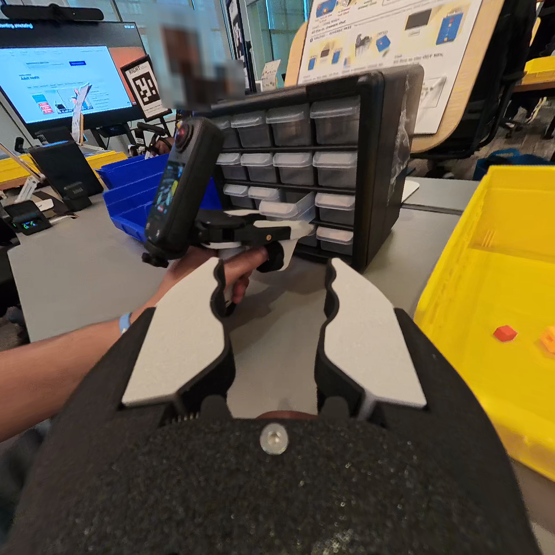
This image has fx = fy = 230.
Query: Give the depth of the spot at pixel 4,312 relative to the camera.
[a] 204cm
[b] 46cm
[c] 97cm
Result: c
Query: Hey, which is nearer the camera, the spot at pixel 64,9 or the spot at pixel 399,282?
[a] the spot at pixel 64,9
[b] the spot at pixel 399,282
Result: b
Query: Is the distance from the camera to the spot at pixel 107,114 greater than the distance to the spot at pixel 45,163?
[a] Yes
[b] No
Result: a
